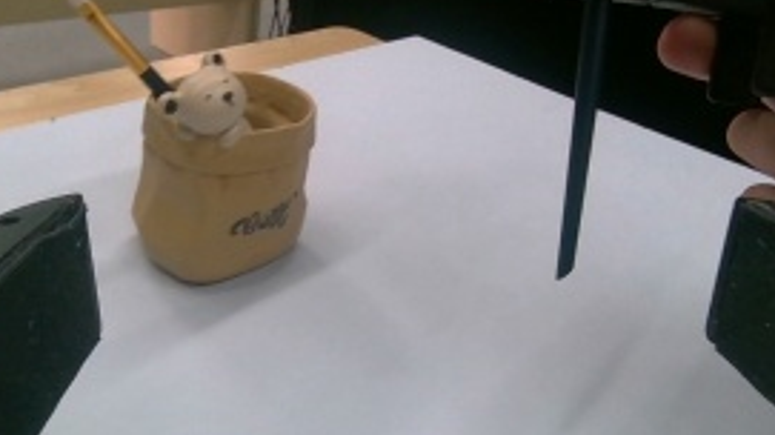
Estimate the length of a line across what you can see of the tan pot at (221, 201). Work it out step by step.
True size ≈ 7.6 cm
Edges: (140, 167), (305, 187)
Apparent size = √((305 - 140)² + (187 - 167)²) = 166 px
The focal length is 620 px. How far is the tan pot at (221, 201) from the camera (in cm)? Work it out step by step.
Distance = focal length · true size / apparent size = 620 · 7.6 / 166 = 28.4 cm
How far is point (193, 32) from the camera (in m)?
2.227
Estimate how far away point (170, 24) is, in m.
2.320
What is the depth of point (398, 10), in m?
1.458
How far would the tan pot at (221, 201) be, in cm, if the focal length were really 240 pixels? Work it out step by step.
Distance = focal length · true size / apparent size = 240 · 7.6 / 166 = 11.0 cm
